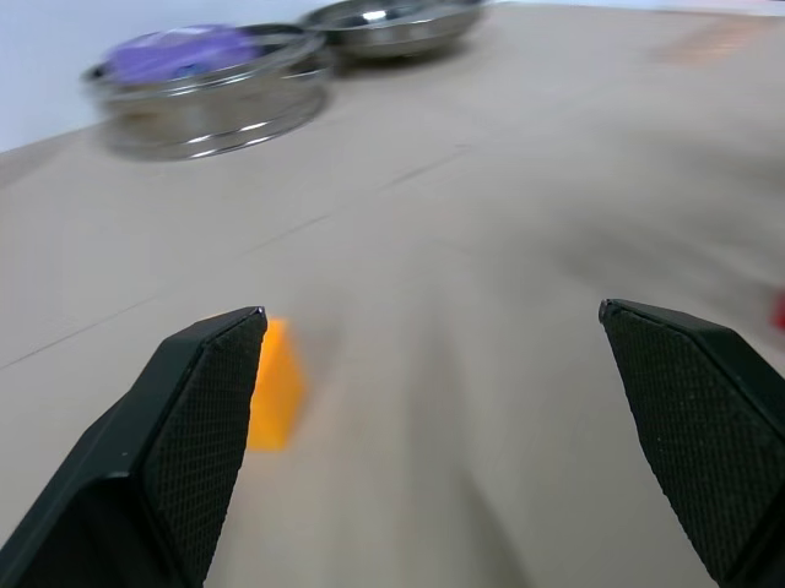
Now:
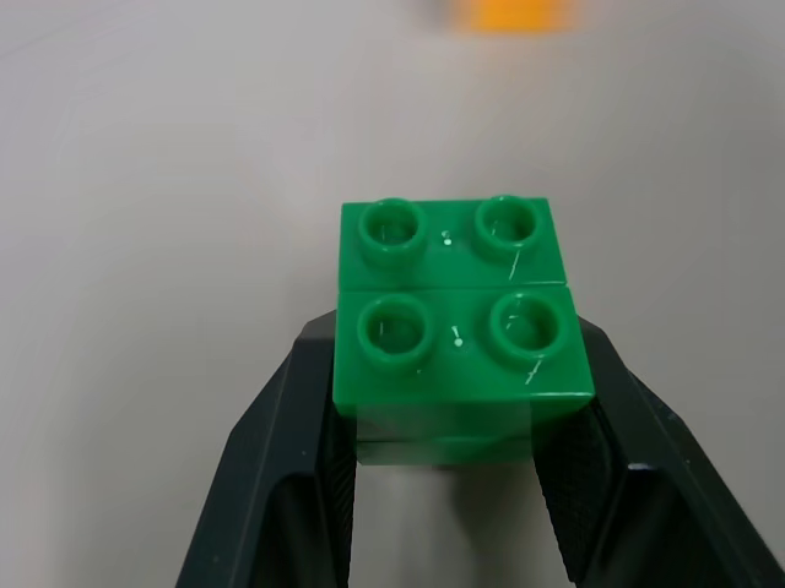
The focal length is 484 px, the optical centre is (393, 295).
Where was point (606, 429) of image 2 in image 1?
on the gripper
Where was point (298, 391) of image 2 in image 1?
on the gripper
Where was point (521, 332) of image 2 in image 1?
out of view
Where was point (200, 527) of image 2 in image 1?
on the gripper
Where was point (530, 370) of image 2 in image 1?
out of view
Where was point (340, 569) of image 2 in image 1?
on the gripper
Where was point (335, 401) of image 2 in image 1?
on the gripper
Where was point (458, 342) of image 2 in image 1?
out of view
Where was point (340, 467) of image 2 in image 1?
on the gripper
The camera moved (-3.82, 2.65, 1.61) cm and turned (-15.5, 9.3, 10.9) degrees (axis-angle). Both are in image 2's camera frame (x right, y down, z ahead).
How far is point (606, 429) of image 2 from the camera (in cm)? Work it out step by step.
In image 1: it moves with the camera, so can't triangulate
Depth by eye ≈ 6.2 cm
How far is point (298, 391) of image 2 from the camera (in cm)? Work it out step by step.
In image 1: it moves with the camera, so can't triangulate
Depth by eye ≈ 6.6 cm
